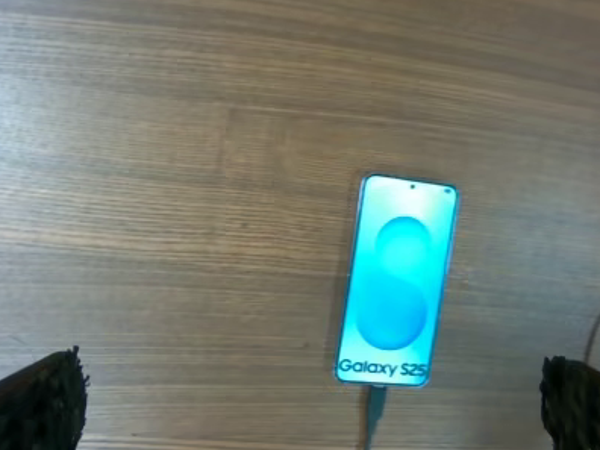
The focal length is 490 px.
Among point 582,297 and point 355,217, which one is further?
point 582,297

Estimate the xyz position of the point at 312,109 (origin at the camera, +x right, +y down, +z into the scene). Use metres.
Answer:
(0.009, -0.076, 0.324)

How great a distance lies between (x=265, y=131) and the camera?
1.053 feet

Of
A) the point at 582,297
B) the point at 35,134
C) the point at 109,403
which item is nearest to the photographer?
the point at 35,134

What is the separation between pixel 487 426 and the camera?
0.374m

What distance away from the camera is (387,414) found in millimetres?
359

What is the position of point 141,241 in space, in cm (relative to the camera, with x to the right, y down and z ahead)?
(-10.0, 1.0, 31.7)

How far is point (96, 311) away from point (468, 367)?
26.5cm

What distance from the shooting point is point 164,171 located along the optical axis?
0.314 m

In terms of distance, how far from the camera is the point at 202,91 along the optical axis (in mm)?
312

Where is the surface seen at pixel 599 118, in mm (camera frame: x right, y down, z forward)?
(227, -81, 358)

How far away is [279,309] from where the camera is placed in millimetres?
337

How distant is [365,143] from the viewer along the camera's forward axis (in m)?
0.332

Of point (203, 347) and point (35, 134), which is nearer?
point (35, 134)

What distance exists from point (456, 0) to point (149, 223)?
0.256m

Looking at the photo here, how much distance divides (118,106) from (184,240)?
9.2cm

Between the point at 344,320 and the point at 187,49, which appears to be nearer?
the point at 187,49

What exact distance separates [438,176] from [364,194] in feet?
0.191

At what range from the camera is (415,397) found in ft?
1.184

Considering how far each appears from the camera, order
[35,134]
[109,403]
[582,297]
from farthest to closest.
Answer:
[582,297] > [109,403] > [35,134]

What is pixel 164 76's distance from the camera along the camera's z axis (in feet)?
1.009

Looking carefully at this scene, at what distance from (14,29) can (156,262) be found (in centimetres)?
16.2

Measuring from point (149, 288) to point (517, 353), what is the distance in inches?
10.78
